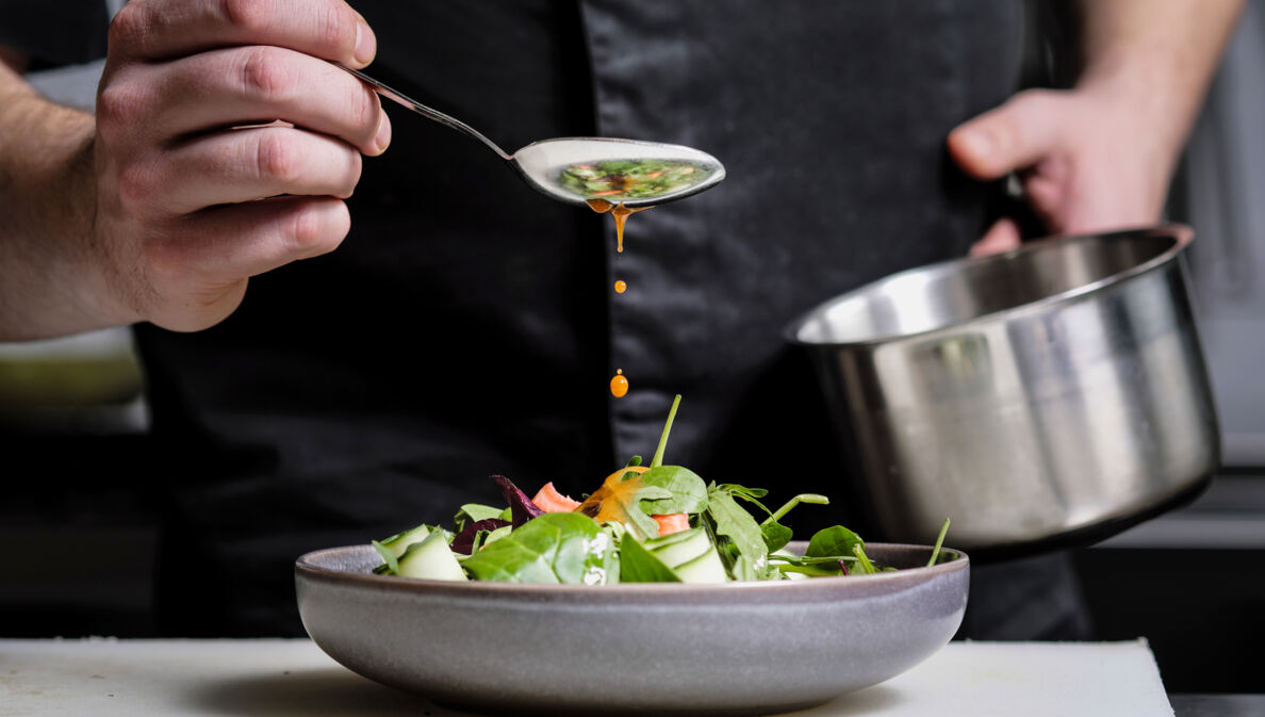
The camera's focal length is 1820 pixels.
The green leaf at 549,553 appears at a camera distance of 54.9 centimetres.
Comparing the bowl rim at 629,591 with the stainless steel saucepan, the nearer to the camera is the bowl rim.
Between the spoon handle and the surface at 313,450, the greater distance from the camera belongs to the surface at 313,450.
